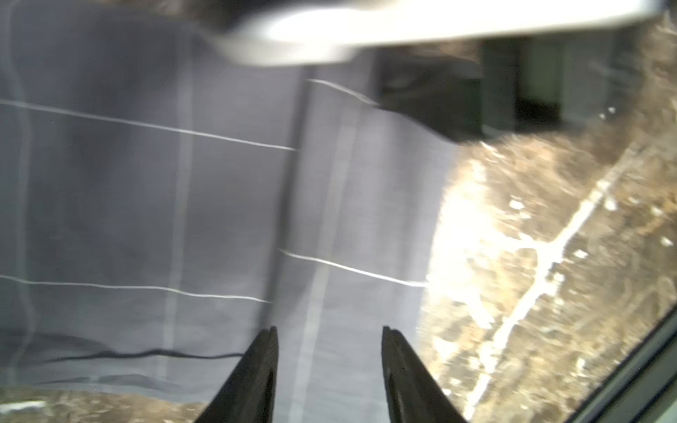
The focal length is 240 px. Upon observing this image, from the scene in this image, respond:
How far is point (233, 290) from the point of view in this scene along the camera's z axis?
15.5cm

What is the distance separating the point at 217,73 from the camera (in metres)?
0.136

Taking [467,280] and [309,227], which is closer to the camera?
[309,227]

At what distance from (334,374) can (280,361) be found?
4.0cm

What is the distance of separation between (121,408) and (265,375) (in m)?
0.171

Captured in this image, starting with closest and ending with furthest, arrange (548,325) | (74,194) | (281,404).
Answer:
1. (74,194)
2. (281,404)
3. (548,325)

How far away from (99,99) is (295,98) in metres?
0.111

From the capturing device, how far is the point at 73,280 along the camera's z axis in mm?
143

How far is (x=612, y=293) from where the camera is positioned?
0.196m

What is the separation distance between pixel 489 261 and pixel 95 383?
279mm

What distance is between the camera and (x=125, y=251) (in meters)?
0.144

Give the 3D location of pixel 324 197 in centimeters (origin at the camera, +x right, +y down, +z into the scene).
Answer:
(-0.9, -0.9, 15.3)

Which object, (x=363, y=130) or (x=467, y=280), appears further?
(x=467, y=280)

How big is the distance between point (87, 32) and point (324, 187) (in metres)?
0.154

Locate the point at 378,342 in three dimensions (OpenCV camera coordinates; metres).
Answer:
(0.029, 0.088, 0.174)

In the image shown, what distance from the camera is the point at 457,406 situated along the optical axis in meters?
0.194

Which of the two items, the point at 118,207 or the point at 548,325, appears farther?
the point at 548,325

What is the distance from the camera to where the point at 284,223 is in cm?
15.3

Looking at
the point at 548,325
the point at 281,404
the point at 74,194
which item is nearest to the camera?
the point at 74,194

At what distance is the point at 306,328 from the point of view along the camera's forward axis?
0.542 feet

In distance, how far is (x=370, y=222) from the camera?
160 millimetres

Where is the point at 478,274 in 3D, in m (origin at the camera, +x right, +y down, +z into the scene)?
(0.105, 0.044, 0.180)

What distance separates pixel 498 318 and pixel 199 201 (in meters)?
0.229
